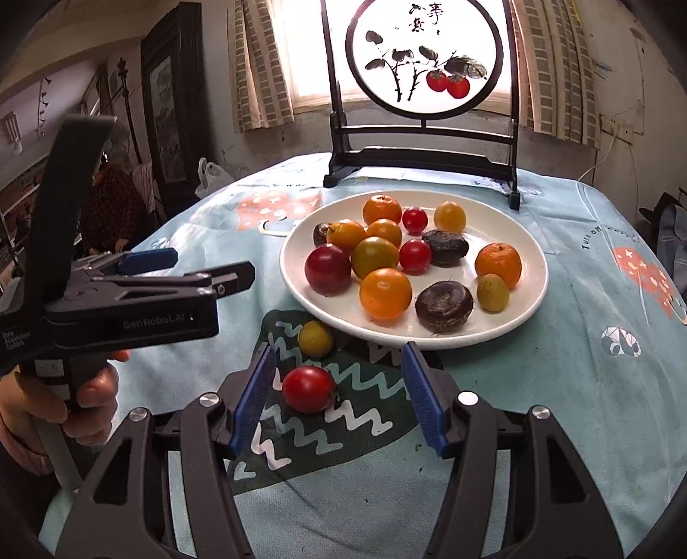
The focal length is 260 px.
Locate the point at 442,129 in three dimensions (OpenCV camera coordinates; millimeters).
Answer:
(185, -274, 397)

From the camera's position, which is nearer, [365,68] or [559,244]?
[559,244]

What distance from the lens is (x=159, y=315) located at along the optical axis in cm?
8.5

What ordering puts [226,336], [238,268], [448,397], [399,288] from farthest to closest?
[226,336]
[399,288]
[238,268]
[448,397]

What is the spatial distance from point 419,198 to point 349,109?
3.081 feet

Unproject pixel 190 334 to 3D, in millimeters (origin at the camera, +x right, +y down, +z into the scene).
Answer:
(-61, 22, 94)

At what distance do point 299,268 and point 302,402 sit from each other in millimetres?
132

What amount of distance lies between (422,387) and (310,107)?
1.303 meters

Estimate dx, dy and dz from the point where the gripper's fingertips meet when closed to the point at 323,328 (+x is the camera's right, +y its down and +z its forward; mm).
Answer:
(-13, -3, 55)

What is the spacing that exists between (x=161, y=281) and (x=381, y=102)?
0.504m

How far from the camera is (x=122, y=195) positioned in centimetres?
118.6

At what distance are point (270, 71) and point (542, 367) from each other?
1360 millimetres

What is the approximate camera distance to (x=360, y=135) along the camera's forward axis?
105.2 cm

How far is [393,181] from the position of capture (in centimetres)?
46.9

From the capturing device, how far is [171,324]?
0.291ft

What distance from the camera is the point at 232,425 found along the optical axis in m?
0.067

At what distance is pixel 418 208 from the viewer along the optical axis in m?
0.287

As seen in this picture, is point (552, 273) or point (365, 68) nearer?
point (552, 273)

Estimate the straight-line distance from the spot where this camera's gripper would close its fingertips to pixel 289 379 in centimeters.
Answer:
4.3

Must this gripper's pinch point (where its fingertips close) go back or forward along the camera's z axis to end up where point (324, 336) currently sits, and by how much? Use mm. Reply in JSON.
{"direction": "forward", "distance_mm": 51}

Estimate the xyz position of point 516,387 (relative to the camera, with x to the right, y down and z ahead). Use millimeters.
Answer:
(118, 72, 138)

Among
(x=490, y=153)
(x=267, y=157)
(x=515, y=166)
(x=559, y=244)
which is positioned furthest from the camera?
(x=267, y=157)

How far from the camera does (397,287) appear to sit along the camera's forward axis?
0.591 ft

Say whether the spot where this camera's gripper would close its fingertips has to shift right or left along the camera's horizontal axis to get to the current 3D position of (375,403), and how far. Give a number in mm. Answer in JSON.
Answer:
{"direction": "right", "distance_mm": 21}

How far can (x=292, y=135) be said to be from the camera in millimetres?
1186

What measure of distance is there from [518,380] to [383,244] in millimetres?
152

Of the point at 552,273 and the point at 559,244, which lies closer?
the point at 552,273
